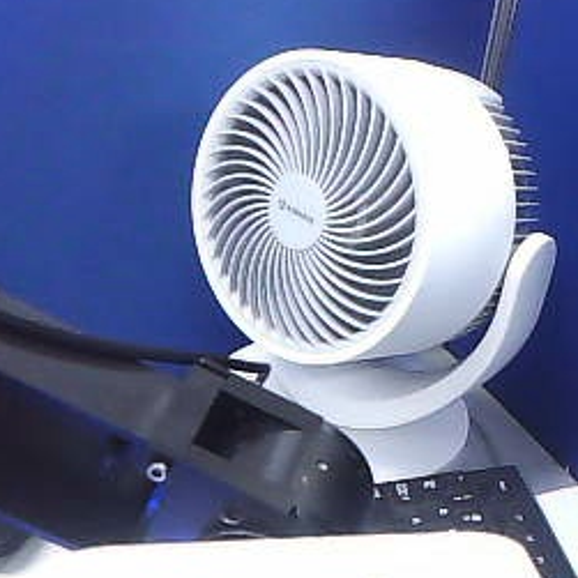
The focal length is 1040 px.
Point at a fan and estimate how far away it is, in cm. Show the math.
Location: (364, 196)
Edges: (222, 101), (514, 351)
Size in the image = √((514 − 222)² + (351 − 101)²) = 384 px
Actual size ≈ 25.1 cm
Distance = focal length × actual size / size in the image = 1040 × 25.1 / 384 = 68.0 cm
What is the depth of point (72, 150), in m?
0.73
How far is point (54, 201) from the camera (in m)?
0.75
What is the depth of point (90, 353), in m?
0.29
